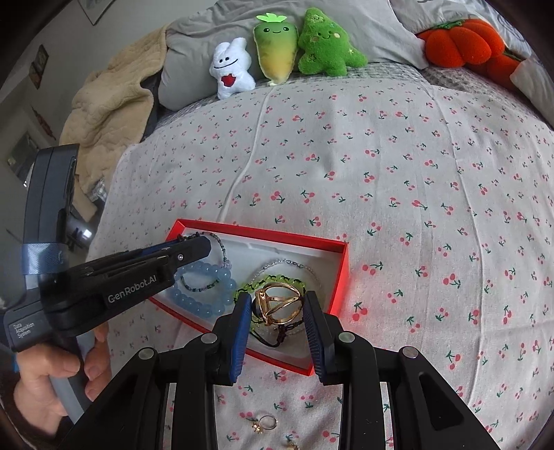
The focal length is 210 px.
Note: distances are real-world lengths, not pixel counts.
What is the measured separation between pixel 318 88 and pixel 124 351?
496 millimetres

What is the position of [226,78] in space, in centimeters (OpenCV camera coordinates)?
(-13.2, -41.9, 41.3)

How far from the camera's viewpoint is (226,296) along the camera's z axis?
0.539ft

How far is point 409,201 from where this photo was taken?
18.4 cm

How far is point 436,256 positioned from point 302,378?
0.506ft

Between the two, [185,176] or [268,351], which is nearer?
[268,351]

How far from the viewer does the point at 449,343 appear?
115 mm

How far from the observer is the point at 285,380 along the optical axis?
0.149 meters

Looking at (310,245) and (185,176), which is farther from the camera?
(185,176)

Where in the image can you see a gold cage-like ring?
(278, 303)

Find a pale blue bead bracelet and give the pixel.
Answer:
(204, 294)

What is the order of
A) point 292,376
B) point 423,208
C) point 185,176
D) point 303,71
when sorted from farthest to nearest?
point 303,71 > point 185,176 > point 423,208 > point 292,376

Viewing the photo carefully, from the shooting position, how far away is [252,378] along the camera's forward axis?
15.7 centimetres

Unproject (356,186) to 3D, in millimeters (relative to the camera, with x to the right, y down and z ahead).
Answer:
(83, -60, 211)

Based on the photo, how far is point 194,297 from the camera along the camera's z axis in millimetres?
176

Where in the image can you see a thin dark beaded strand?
[221, 252]

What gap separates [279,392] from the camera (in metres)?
0.144

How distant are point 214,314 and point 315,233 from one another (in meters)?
0.116

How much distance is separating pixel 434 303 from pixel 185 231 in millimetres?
251

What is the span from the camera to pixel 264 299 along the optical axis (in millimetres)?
134
